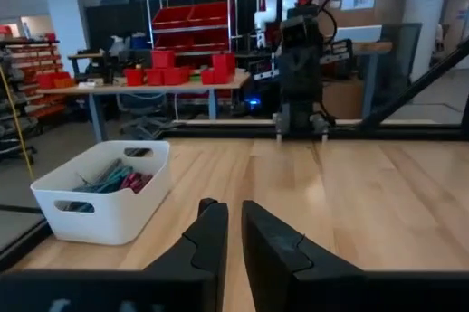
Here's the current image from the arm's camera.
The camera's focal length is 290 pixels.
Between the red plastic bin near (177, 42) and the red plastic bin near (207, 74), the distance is 174.1 centimetres.
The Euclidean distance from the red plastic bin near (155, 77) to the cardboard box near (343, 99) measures 143.2 centimetres.
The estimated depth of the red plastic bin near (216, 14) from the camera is 340.2 centimetres.
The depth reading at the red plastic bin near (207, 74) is 214.3 centimetres.
